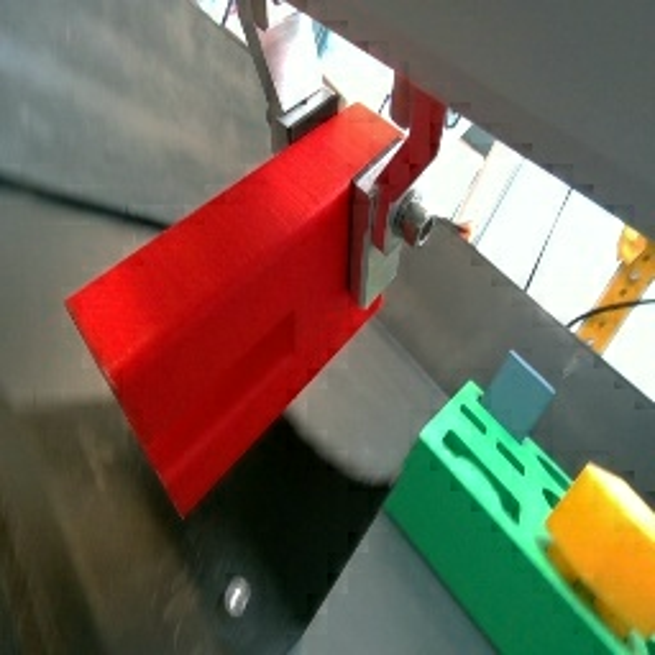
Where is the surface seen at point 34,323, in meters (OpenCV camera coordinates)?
(-0.150, -0.002, 0.208)

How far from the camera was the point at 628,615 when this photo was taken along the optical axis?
22.3cm

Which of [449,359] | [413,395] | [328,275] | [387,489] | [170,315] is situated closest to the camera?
[170,315]

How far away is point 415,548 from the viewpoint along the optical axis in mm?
270

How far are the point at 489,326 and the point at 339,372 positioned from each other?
0.846 ft

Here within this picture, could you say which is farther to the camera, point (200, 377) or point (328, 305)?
point (328, 305)

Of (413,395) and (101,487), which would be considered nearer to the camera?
(101,487)

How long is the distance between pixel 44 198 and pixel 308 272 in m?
0.274

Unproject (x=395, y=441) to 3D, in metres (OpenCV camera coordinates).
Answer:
(0.068, 0.078, 0.363)

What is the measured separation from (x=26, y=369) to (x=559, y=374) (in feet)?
1.774

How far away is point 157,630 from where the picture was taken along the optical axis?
13.6 cm

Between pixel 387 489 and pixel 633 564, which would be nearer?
pixel 387 489

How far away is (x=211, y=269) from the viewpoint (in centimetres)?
10.1

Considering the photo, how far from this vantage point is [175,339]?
0.308 ft

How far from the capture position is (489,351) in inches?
21.08

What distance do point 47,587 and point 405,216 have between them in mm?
142

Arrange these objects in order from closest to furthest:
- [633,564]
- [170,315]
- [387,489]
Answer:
[170,315] < [387,489] < [633,564]

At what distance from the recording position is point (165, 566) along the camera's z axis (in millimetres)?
153

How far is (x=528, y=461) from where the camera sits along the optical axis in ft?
1.218

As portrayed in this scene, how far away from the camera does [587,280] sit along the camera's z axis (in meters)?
0.594

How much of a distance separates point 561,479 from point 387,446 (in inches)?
7.94

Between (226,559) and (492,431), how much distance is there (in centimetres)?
28.1

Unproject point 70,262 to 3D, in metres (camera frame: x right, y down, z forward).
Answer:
(-0.165, -0.032, 0.262)
